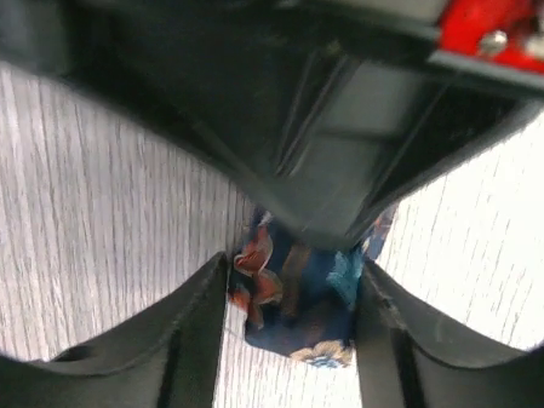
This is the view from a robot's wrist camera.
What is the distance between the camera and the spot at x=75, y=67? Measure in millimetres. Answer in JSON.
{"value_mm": 66}
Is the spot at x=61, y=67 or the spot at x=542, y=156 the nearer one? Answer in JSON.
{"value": "spot at x=61, y=67"}
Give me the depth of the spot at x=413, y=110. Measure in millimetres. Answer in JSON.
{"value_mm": 73}
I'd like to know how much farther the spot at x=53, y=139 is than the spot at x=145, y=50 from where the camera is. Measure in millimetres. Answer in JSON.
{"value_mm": 69}
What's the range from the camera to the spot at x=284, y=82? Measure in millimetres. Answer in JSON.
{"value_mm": 71}
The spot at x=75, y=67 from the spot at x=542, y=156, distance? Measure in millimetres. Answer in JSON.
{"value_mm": 131}
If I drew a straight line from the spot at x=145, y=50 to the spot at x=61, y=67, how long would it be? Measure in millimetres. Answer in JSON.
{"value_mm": 12}
